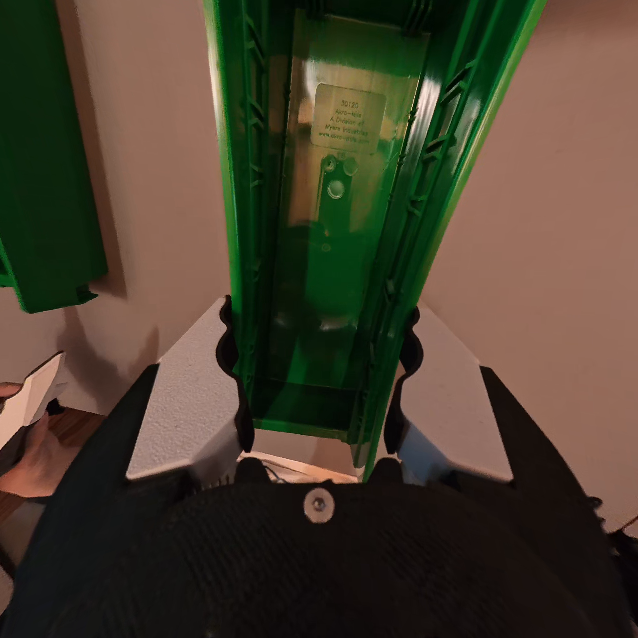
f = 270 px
Depth comparison between the point at (491, 245) and the point at (295, 265): which is farther?
point at (491, 245)
How far does the point at (155, 631) lie from the point of view of this shot? I need it in mm. Number only.
37
Say whether the point at (543, 423) sits closer to the lens than the point at (2, 64) does. (Y/N)
N
how far away is the point at (174, 502) from the camera in this shot
I need it in mm. Number only.
53
What's the straight distance from the point at (155, 631) over to the point at (528, 105)? I need it in mm. Number only.
333
How far from the camera would you say the point at (528, 105) is? I need it in mm. Number only.
212
